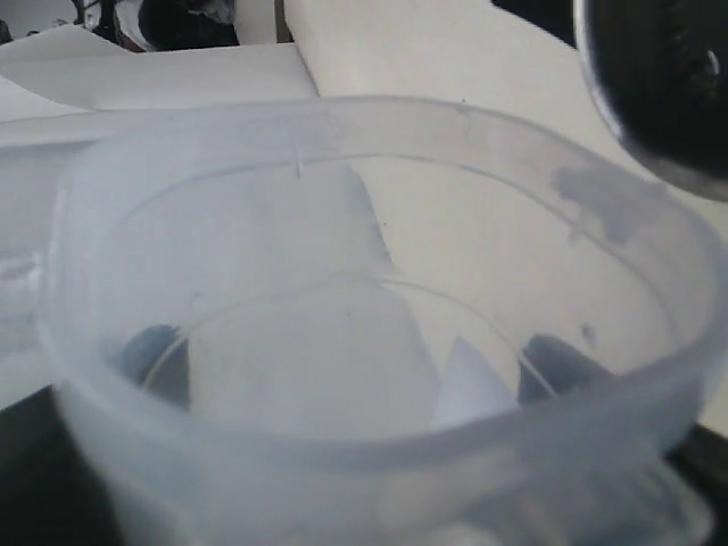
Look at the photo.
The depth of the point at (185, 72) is 710 mm.
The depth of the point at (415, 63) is 403 mm.
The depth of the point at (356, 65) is 541 mm.
